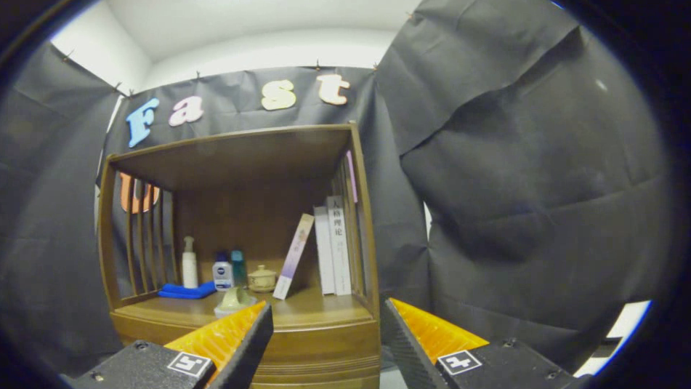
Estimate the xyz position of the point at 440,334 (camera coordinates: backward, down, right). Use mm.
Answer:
(-90, 79, 50)

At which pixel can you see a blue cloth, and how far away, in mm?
(185, 291), 454 mm

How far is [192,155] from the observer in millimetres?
419

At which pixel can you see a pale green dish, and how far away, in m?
[234,300], 0.345 m

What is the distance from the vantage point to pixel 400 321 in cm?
11.1

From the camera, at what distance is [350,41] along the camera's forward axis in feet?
5.671

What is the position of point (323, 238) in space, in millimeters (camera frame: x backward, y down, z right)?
(-539, 117, -51)

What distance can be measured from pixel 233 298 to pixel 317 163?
0.414 m

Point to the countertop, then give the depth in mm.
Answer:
[322, 306], 425 mm

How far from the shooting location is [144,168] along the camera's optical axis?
0.401 m

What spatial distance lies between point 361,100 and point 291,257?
1.175 meters

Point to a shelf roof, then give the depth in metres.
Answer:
[242, 153], 0.464 metres

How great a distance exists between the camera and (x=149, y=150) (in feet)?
1.133

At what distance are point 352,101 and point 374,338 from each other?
137.8cm

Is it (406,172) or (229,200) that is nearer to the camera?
(229,200)

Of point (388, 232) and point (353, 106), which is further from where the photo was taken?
point (353, 106)

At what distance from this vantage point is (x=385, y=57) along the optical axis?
4.001 feet

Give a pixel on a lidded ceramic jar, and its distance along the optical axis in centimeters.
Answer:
[261, 278], 56.7 centimeters

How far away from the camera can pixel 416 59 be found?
91.5 cm

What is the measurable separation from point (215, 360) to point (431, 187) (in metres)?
0.980

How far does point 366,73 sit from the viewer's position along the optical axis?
144.9 cm

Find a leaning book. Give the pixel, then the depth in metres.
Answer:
(293, 254), 0.516 metres

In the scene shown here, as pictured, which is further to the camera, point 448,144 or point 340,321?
point 448,144
